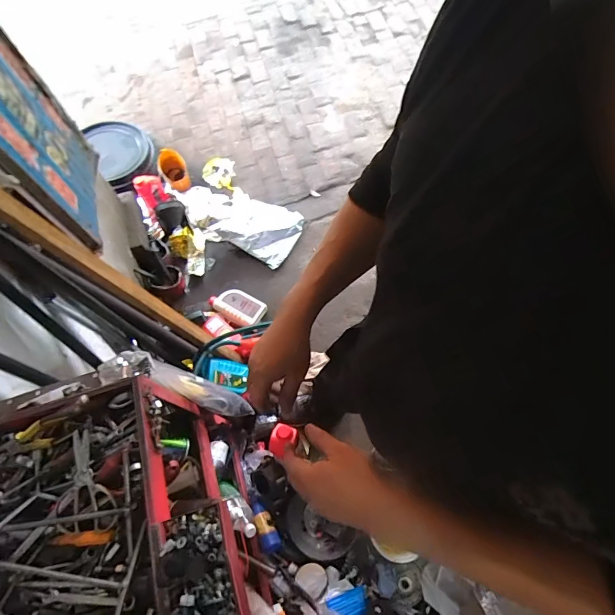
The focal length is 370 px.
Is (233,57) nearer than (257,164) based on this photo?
No

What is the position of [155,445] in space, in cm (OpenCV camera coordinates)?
(-28.0, 25.3, 67.4)

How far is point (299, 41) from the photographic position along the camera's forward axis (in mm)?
2445

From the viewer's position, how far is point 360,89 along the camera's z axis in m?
2.18

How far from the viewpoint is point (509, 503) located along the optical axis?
1.072 feet

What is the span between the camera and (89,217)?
1217 mm

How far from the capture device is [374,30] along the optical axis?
2.40m

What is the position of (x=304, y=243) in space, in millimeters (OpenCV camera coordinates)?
(-16, -293, 1738)

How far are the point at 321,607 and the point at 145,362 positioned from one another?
0.96 meters

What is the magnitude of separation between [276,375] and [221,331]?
108.4cm

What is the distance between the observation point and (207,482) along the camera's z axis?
92.0 centimetres

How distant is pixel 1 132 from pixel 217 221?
0.91m

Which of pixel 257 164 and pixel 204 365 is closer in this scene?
pixel 204 365

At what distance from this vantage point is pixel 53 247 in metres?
0.88

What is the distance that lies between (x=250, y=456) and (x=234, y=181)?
1352 mm

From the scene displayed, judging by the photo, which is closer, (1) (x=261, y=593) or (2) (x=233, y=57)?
(1) (x=261, y=593)

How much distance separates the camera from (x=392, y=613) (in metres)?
1.11

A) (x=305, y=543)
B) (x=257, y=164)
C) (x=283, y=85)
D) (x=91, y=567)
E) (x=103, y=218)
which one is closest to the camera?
(x=91, y=567)

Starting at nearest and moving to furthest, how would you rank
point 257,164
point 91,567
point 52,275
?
point 91,567 → point 52,275 → point 257,164

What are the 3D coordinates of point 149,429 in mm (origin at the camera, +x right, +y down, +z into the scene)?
(-290, 224, 672)

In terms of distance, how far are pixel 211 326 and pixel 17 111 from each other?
888mm

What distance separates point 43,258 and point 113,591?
0.75 metres

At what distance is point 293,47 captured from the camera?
2.44m
